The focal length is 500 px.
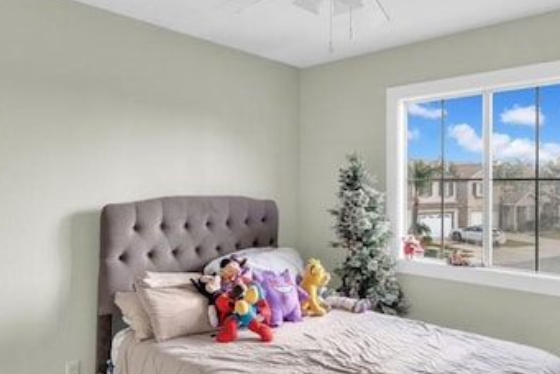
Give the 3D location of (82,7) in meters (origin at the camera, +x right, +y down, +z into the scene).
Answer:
(-1.18, -1.08, 2.95)

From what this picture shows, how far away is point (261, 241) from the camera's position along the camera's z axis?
392cm

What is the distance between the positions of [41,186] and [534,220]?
3.03 meters

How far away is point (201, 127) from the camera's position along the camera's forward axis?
3639 mm

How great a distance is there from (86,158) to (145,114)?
52cm

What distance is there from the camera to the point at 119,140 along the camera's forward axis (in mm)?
3121

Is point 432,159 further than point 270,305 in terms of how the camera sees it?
Yes

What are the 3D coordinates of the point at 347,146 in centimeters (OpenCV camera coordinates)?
(55, -33, 413)

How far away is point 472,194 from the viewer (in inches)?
141

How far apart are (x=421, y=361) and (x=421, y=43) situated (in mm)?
2312

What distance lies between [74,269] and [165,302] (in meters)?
0.63

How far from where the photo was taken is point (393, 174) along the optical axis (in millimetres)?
3870

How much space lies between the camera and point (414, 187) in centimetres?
389

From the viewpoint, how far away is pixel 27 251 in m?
2.70

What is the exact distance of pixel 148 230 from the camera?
3145 millimetres

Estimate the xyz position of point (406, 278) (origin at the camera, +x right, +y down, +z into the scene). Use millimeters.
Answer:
(941, 681, 3768)

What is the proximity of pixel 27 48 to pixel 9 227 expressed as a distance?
0.99 meters

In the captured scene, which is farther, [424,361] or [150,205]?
[150,205]

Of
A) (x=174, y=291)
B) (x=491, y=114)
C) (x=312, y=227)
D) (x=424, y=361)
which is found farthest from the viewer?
(x=312, y=227)

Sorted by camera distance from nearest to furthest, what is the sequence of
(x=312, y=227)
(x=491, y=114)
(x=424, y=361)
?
1. (x=424, y=361)
2. (x=491, y=114)
3. (x=312, y=227)

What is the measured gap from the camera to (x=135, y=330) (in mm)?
2703

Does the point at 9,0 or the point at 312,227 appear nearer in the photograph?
the point at 9,0

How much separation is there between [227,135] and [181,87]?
537 millimetres
